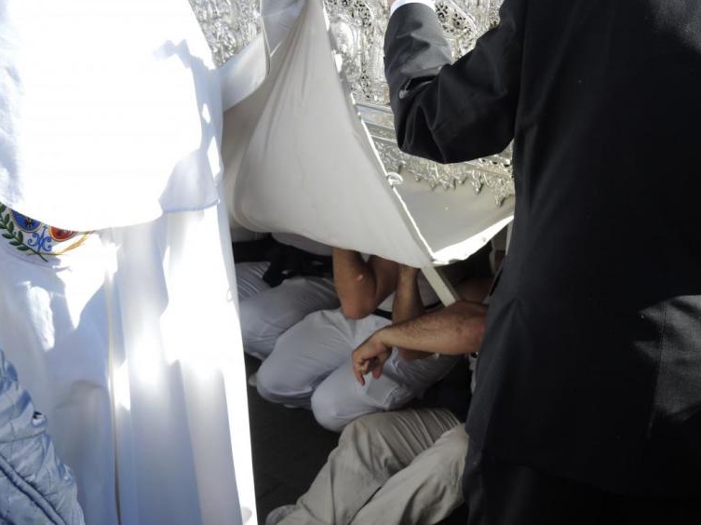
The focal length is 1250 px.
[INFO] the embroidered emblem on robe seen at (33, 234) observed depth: 227 centimeters.
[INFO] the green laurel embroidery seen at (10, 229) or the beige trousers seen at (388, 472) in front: The green laurel embroidery.
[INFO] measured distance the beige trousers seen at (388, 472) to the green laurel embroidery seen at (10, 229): 120 centimeters.
